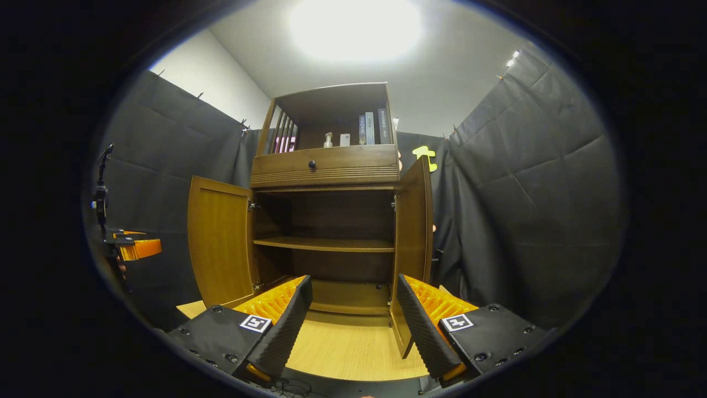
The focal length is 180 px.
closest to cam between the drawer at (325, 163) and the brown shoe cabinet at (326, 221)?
the drawer
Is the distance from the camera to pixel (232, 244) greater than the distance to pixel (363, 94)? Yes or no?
no
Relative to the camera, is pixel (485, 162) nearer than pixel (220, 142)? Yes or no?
yes
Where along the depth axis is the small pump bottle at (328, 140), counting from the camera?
86.1 centimetres
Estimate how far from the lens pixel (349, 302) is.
62.3 centimetres
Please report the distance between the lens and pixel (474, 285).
78.6 centimetres
